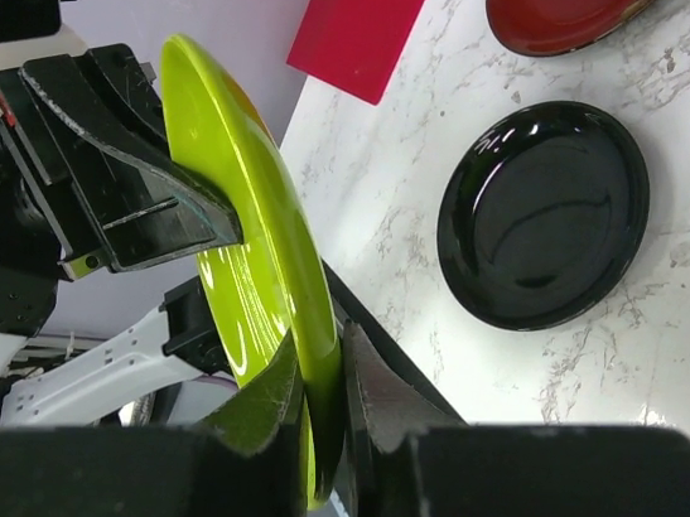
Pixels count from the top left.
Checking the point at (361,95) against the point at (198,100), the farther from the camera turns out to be the point at (361,95).
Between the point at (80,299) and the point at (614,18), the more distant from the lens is the point at (80,299).
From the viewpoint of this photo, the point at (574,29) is 32.4 centimetres away.
